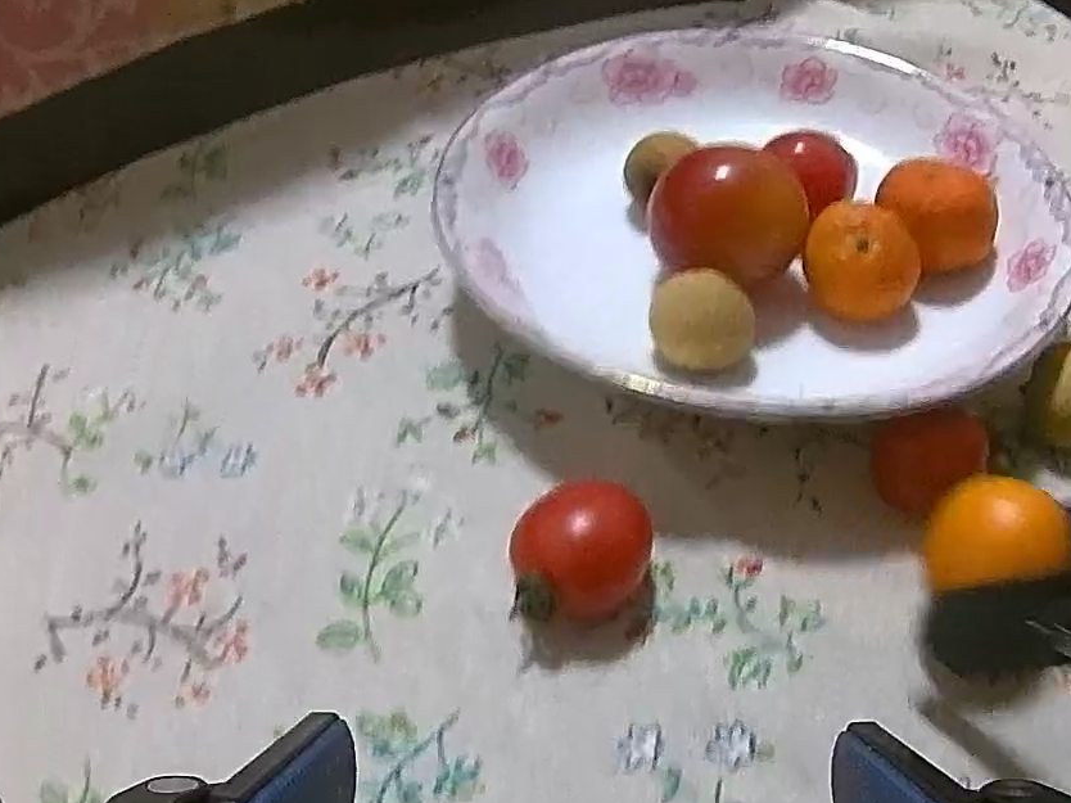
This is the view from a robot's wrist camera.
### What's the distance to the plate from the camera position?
266 mm or so.

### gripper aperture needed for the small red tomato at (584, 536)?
Around 29 mm, I'd say.

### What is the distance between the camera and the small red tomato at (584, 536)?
I'd say 193 mm.

